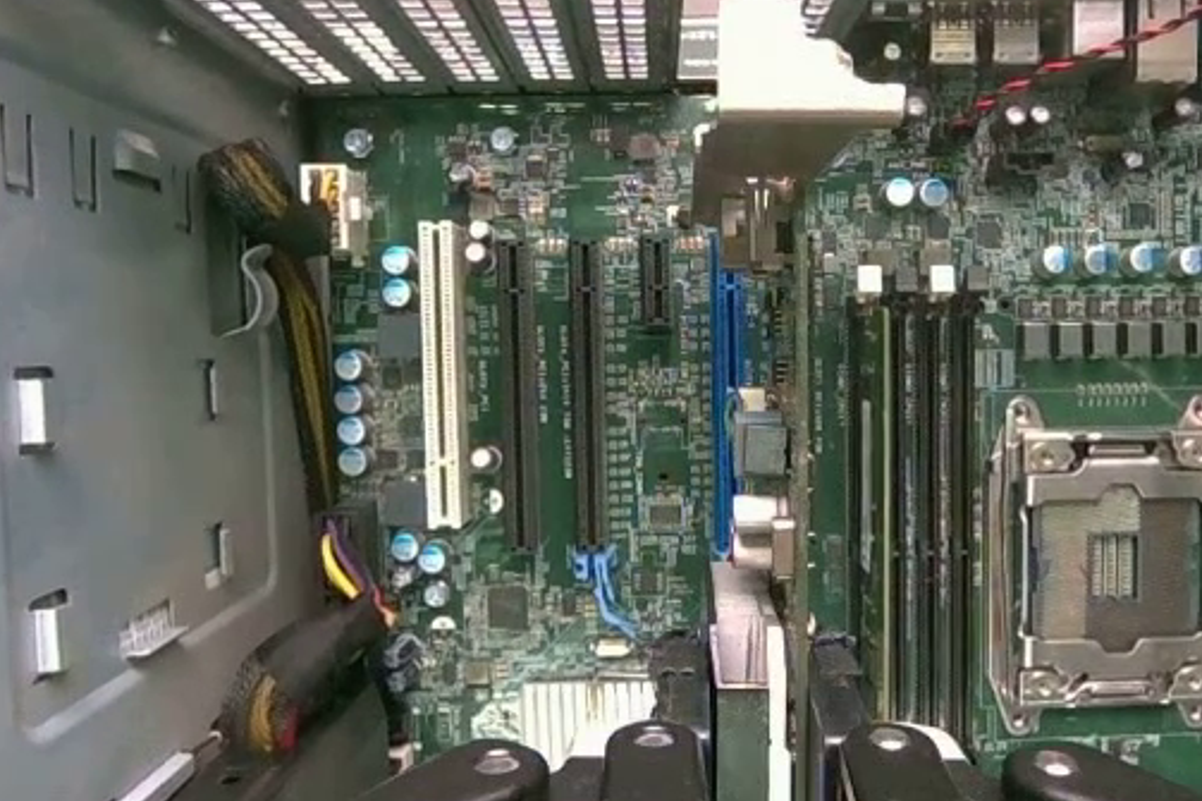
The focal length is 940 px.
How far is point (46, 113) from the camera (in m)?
0.161
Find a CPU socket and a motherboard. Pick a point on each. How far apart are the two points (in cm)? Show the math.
CPU socket: pixel (1112, 608), depth ≈ 28.2 cm
Motherboard: pixel (1031, 321), depth ≈ 27.9 cm
Offset across the image ≈ 9.0 cm
Depth offset = 28.2 − 27.9 = 0.3 cm
Straight-line distance = √(offset across the image² + depth offset²) = √(9.0² + 0.3²) = 9.0 cm
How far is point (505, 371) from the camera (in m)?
0.273
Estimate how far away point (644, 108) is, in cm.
27.3
